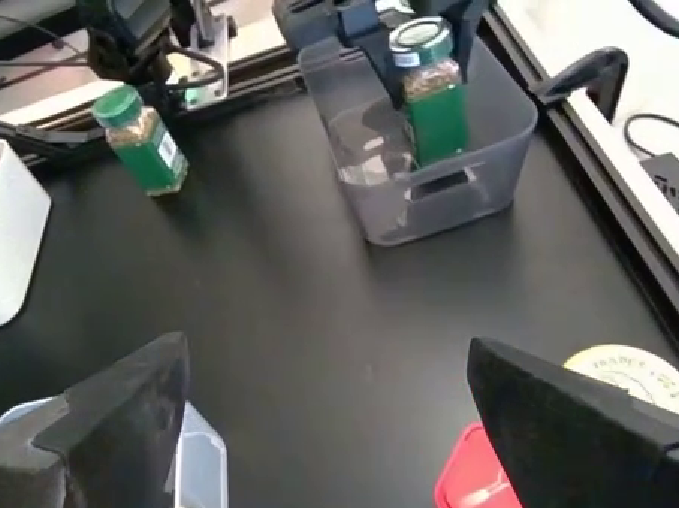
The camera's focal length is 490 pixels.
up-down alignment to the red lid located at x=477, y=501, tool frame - Down 0.110 m
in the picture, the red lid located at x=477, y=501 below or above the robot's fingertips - Below
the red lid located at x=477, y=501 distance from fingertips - 0.147 m
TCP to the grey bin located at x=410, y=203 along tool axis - 0.255 m
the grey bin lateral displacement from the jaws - Right 0.080 m
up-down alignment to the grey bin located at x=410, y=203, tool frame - Down 0.022 m
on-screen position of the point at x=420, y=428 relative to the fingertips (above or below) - Below
